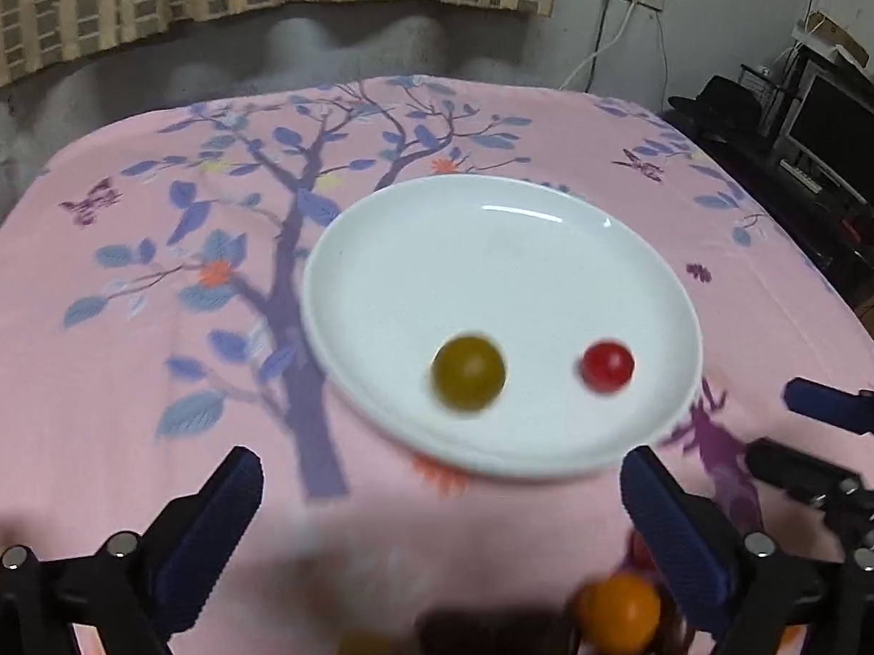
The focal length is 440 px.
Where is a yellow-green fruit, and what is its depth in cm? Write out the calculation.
Pixel: (468, 373)
Edges: (468, 335), (468, 412)
Size in pixels = 412 − 335 = 77 px
Real size ≈ 3.9 cm
Depth = focal length × real size ÷ size in pixels = 440 × 3.9 ÷ 77 = 22.3 cm
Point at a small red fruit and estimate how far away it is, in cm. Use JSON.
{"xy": [606, 365], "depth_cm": 23.8}
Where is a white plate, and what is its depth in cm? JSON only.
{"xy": [519, 260], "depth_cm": 32.4}
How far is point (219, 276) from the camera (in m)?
0.279
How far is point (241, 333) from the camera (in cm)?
25.3
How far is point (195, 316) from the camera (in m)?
0.256
